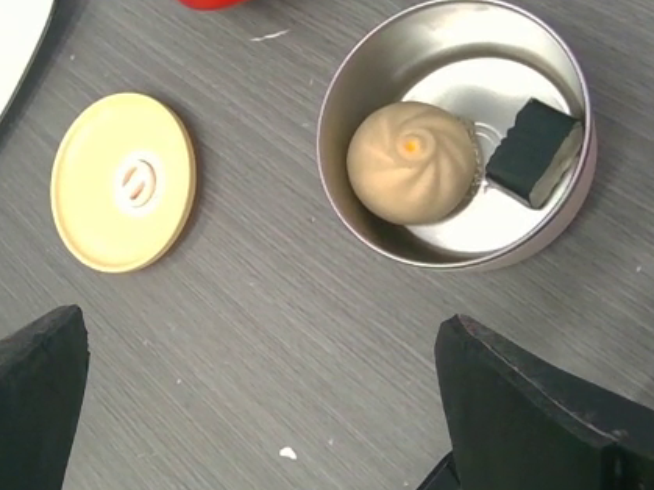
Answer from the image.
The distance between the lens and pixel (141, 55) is 17.3in.
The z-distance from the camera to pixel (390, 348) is 14.0in.
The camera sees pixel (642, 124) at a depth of 12.4in.
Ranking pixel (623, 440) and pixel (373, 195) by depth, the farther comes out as pixel (373, 195).
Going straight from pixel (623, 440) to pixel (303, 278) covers 11.9in.
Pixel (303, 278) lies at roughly 15.0in from the camera.
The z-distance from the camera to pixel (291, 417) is 14.8in.
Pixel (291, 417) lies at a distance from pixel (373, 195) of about 5.5in.
